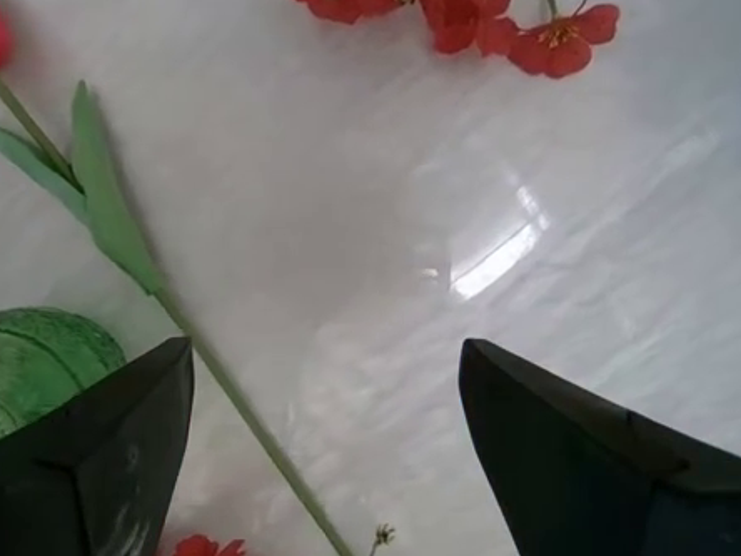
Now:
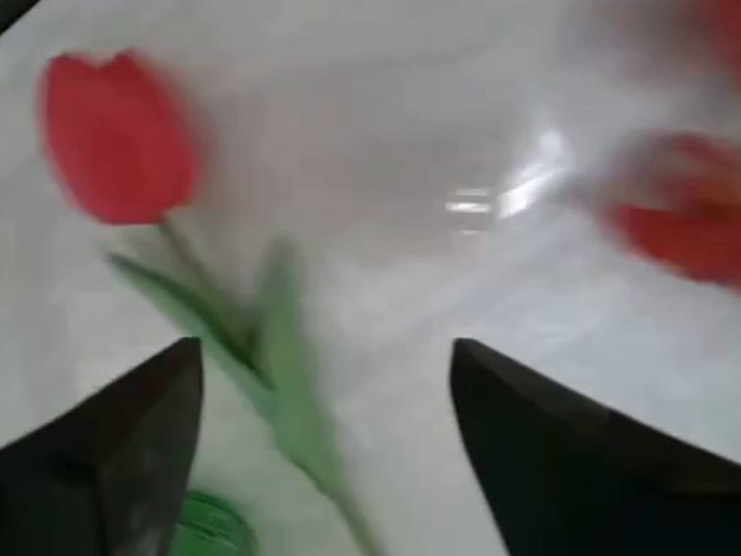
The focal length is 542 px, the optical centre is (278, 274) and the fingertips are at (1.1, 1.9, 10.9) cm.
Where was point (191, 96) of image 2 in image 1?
[12, 2]
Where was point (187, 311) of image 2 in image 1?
[15, 142]
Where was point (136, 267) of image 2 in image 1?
out of view
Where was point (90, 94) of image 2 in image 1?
out of view
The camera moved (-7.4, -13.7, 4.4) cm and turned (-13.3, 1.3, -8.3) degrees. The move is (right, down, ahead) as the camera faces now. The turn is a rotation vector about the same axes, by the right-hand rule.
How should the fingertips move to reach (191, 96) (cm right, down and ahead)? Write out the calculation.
Same point in image 1: (12, 2)
Lens distortion: small
With the camera's turn undone = (12, 2) rotated by (13.3, -1.3, 8.3) degrees = (8, -231)
Disparity in y = -231 − 96 = -327 px
Pixels from centre = -231 − 274 = -505 px
Depth = (focal length × move down − pixels from centre × move ahead) ÷ disparity = (542 × (-13.7) − (-505) × 4.4) ÷ (-327) = (-7425.4 − (-2222)) ÷ (-327) = -5203.4 ÷ (-327) = 15.9 cm
Right of the camera = (x − centre x) × depth ÷ focal length = (191 − 278) × 15.9 ÷ 542 = -2.6 cm
Down from the camera = (y − centre y) × depth ÷ focal length = (96 − 274) × 15.9 ÷ 542 = -5.2 cm
From the fingertips = (right, down, depth) − fingertips = (-2.6, -5.2, 15.9) − (1.1, 1.9, 10.9) = (-3.7, -7.1, 5.0) cm
Between the fingers? no
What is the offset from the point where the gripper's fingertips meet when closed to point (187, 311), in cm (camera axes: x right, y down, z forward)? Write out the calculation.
Same point in image 1: (15, 142)
Lens distortion: small
With the camera's turn undone = (15, 142) rotated by (13.3, -1.3, 8.3) degrees = (6, -48)
Disparity in y = -48 − 311 = -359 px
Pixels from centre = -48 − 274 = -322 px
Depth = (focal length × move down − pixels from centre × move ahead) ÷ disparity = (542 × (-13.7) − (-322) × 4.4) ÷ (-359) = (-7425.4 − (-1416.8)) ÷ (-359) = -6008.6 ÷ (-359) = 16.7 cm
Right of the camera = (x − centre x) × depth ÷ focal length = (187 − 278) × 16.7 ÷ 542 = -2.8 cm
Down from the camera = (y − centre y) × depth ÷ focal length = (311 − 274) × 16.7 ÷ 542 = 1.1 cm
From the fingertips = (right, down, depth) − fingertips = (-2.8, 1.1, 16.7) − (1.1, 1.9, 10.9) = (-3.9, -0.8, 5.8) cm
Between the fingers? no
